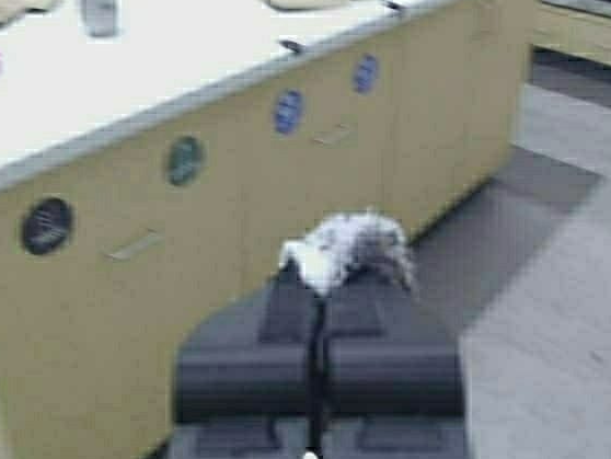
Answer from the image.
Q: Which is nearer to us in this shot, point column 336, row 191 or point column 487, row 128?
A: Point column 336, row 191
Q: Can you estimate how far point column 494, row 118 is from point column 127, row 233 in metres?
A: 1.5 m
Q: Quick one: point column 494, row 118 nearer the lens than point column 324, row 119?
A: No
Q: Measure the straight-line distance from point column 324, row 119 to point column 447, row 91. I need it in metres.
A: 0.6 m
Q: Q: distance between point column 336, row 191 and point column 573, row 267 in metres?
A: 0.9 m
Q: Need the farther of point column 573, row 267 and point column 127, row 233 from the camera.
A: Point column 573, row 267
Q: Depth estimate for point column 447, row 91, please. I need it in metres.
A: 2.0 m
